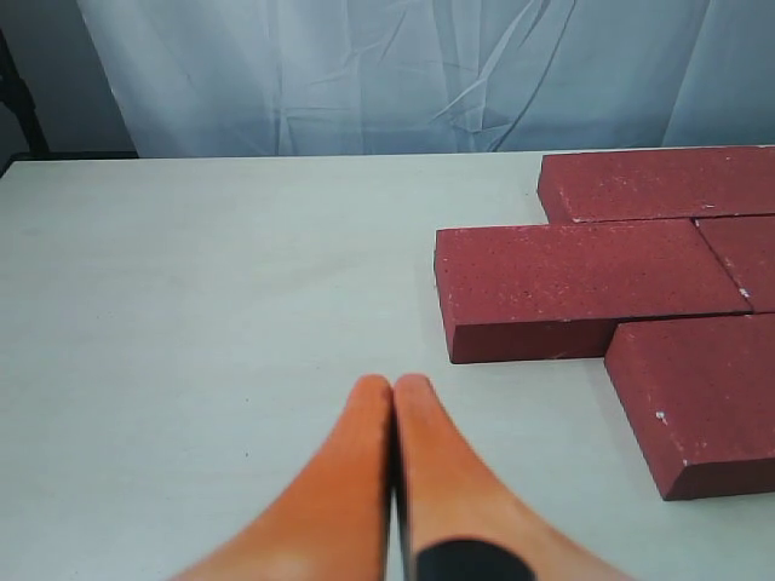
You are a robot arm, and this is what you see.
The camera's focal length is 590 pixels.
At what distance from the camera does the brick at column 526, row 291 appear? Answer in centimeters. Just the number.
49.2
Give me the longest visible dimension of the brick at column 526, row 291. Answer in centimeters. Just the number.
24.0
